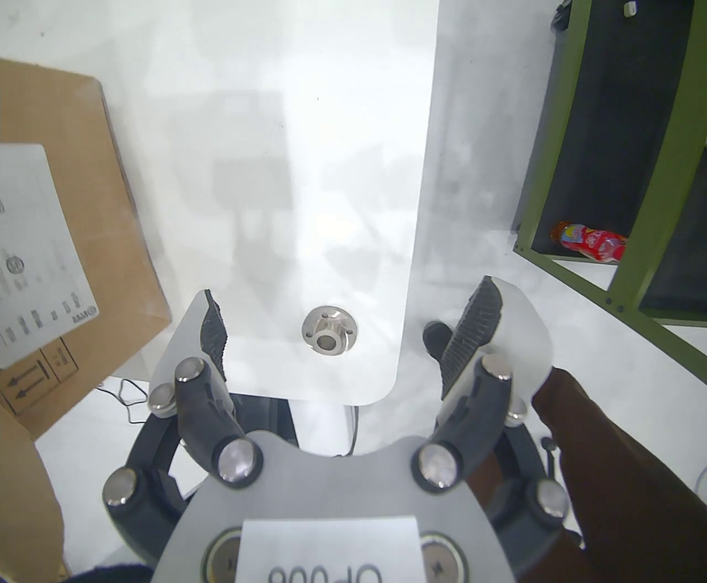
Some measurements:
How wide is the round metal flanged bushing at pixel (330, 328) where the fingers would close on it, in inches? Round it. Somewhere near 2 inches.
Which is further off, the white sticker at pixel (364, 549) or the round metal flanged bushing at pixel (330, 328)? The round metal flanged bushing, it's more distant.
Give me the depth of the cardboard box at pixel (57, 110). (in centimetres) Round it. About 17 centimetres.
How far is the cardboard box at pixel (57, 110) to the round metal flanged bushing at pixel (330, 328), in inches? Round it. Roughly 11 inches.
